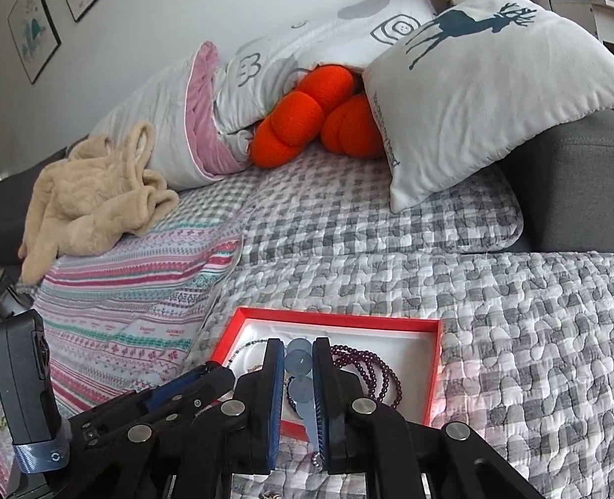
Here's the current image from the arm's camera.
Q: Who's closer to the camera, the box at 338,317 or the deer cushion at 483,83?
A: the box
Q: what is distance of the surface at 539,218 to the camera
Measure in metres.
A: 0.293 metres
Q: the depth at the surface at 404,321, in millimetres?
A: 207 millimetres
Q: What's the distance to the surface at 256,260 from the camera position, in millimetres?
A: 471 millimetres
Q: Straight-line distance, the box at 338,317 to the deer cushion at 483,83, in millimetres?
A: 309 millimetres
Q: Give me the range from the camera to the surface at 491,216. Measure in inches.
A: 14.0 inches
